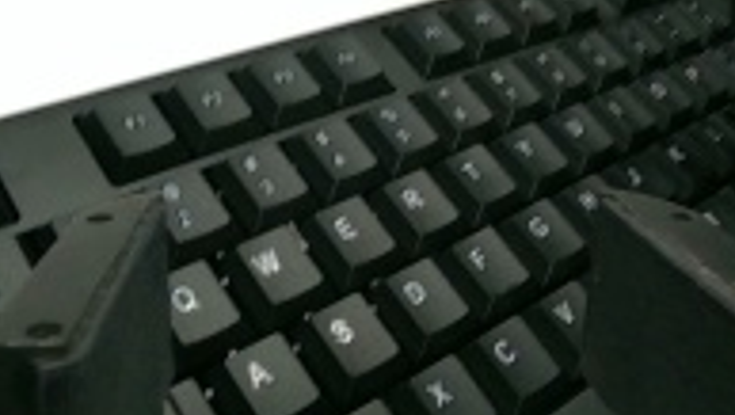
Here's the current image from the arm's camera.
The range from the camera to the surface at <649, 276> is 92 millimetres.
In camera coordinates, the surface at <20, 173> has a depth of 154 millimetres.
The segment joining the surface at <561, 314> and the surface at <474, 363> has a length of 24 millimetres.
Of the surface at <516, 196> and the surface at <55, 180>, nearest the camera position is the surface at <55, 180>.
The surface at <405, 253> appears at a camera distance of 175 millimetres.
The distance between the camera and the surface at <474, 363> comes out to 164 millimetres.
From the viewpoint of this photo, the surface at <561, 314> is 175 millimetres away.
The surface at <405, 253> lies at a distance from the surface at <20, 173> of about 79 millimetres.
